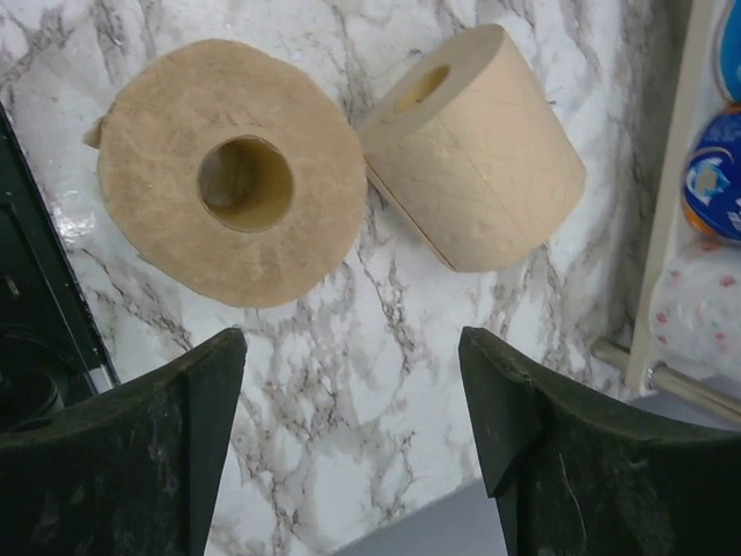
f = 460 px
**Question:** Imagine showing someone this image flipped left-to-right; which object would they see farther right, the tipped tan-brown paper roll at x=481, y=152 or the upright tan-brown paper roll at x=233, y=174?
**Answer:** the upright tan-brown paper roll

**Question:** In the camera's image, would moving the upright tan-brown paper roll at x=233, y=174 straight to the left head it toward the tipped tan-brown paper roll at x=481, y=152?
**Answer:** no

